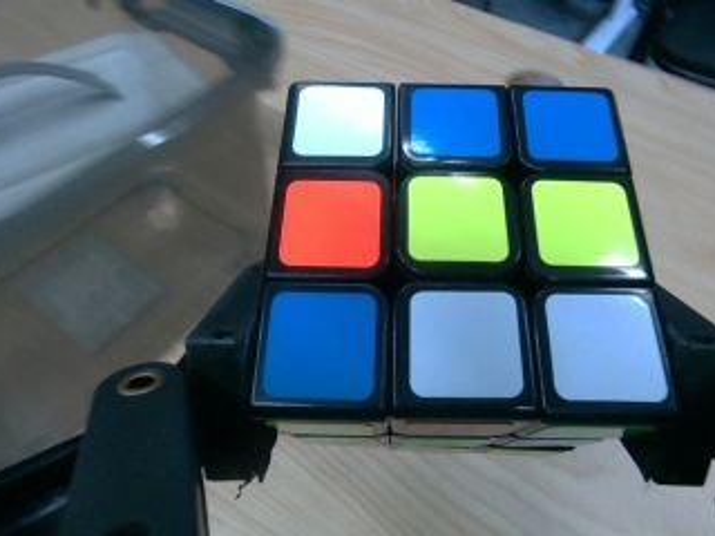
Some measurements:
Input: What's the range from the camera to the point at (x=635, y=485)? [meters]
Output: roughly 0.22 m
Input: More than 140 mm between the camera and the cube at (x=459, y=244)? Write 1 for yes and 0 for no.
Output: 0
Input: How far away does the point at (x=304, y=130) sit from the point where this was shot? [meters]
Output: roughly 0.09 m
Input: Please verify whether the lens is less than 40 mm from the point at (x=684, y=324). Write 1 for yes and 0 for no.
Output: 0
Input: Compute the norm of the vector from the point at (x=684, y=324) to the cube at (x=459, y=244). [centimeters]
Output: roughly 4 cm
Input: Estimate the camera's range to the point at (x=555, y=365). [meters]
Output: roughly 0.07 m
